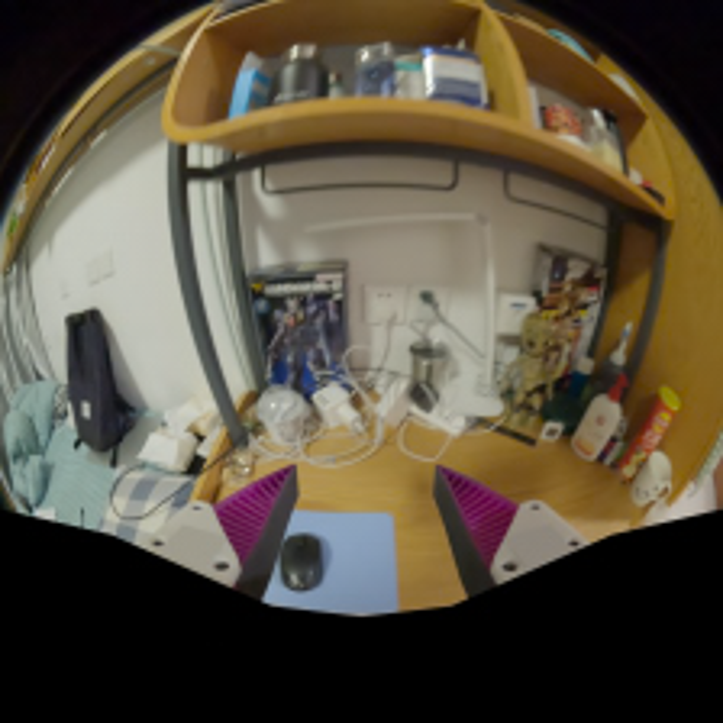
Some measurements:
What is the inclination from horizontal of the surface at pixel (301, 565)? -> 5°
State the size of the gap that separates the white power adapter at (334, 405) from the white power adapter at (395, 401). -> 35 mm
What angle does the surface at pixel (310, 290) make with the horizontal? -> 88°
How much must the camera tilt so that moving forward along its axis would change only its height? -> 58°
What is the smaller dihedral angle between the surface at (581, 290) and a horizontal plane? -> 90°
